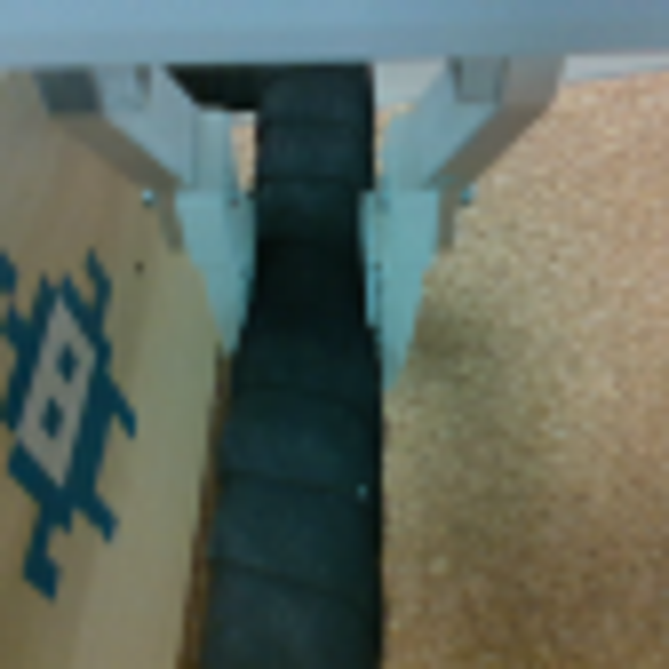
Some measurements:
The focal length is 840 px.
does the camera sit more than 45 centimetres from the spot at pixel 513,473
No
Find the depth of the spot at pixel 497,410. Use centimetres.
About 32.4 centimetres
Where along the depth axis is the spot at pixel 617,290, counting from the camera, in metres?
About 0.351 metres
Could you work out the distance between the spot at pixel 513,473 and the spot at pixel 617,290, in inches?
About 3.8 inches
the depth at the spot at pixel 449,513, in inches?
About 11.9 inches
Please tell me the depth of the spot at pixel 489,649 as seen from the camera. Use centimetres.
About 27.2 centimetres
